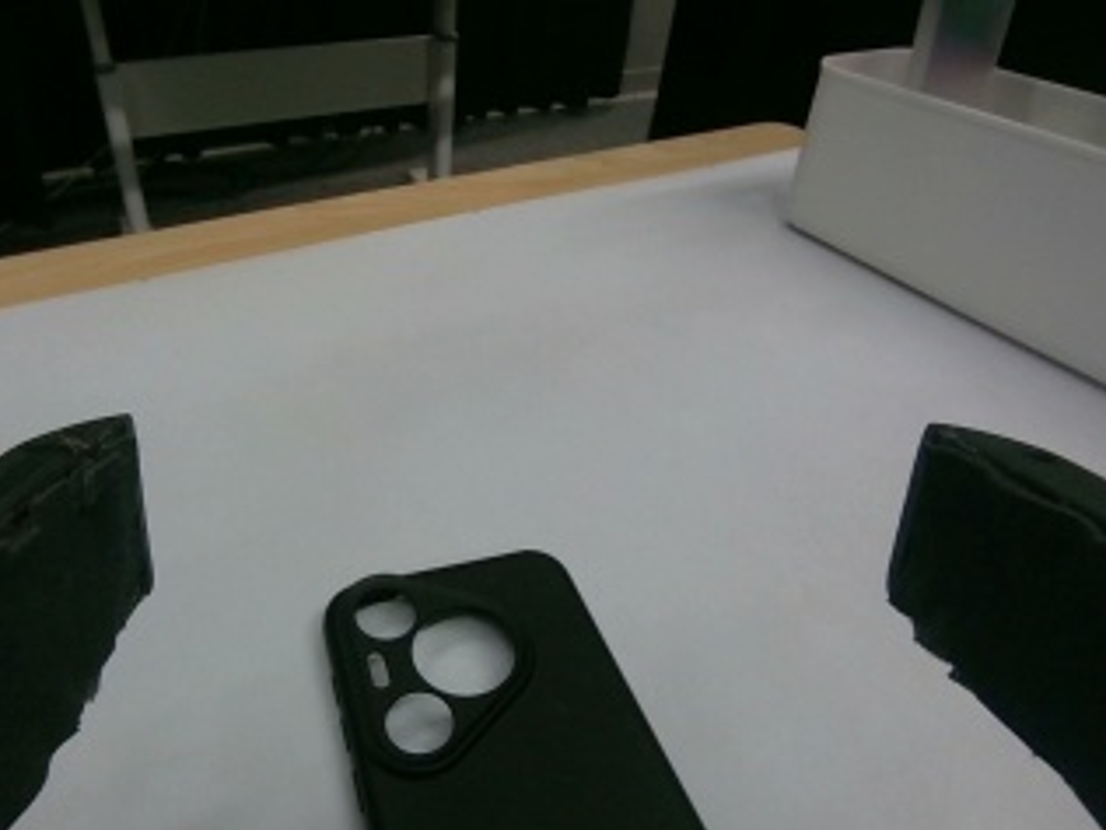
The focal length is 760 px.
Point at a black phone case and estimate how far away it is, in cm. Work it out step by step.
Location: (530, 737)
Opposite edges: (343, 742), (633, 691)
Size in the image = sqrt((633 - 343)**2 + (742 - 691)**2) = 294 px
Physical size ~ 7.7 cm
Depth = focal length * physical size / size in the image = 760 * 7.7 / 294 = 19.9 cm
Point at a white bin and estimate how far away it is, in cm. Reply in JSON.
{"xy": [1006, 229], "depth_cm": 35.7}
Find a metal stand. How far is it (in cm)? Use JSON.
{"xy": [271, 78], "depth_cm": 161.6}
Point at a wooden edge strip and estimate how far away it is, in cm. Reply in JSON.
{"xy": [236, 229], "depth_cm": 46.9}
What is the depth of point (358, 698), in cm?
19.5
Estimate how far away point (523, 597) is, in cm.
22.3
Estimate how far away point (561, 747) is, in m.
0.188
